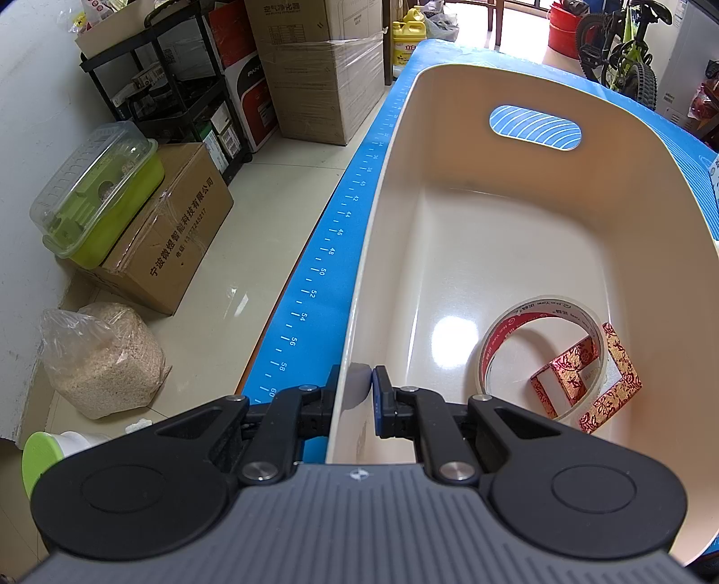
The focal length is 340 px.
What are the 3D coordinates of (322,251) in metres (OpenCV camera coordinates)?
(-0.028, -0.033, 0.252)

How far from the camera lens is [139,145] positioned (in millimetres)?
560

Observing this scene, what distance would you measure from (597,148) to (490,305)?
0.532 ft

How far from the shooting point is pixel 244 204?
87.7 centimetres

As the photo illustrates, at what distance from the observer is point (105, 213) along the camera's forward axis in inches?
20.09

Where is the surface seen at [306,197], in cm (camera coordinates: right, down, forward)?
(-14.4, -26.6, 87.4)

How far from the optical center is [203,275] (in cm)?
78.2

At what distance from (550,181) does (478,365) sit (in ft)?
0.58

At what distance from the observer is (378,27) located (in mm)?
816

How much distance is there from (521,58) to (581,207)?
0.37m

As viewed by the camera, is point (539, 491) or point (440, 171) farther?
point (440, 171)

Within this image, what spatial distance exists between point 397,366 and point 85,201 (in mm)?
681

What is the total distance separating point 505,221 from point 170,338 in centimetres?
75.2

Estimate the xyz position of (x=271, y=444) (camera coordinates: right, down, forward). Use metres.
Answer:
(-0.020, 0.033, 0.067)

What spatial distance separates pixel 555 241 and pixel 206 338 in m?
0.71

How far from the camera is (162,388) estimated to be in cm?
65.8

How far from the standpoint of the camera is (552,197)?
0.25m

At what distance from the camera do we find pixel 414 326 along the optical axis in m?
0.22

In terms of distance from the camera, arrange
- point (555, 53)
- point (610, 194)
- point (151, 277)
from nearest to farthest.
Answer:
1. point (610, 194)
2. point (151, 277)
3. point (555, 53)

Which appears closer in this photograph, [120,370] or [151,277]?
[120,370]

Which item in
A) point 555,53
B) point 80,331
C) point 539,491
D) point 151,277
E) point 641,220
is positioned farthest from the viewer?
point 555,53

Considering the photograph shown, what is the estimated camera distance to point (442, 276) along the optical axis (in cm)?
23.6

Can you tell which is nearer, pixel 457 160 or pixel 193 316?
pixel 457 160
